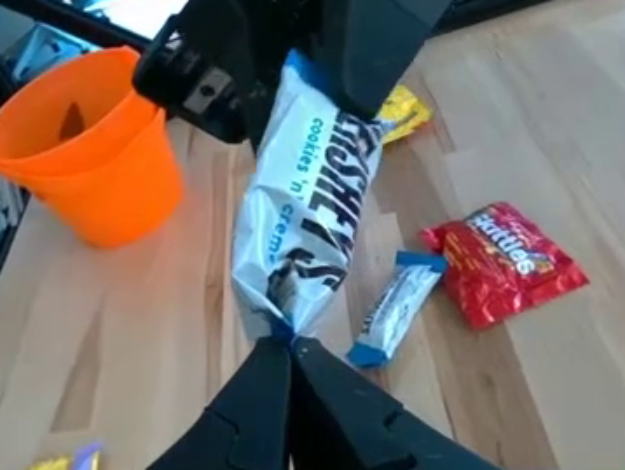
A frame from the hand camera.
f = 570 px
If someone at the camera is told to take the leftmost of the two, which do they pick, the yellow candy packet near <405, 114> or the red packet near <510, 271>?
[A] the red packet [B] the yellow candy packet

B

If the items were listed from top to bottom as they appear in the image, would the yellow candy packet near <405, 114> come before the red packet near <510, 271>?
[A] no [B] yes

B

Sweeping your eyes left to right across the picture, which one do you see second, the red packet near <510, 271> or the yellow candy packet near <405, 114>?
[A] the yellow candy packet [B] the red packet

B

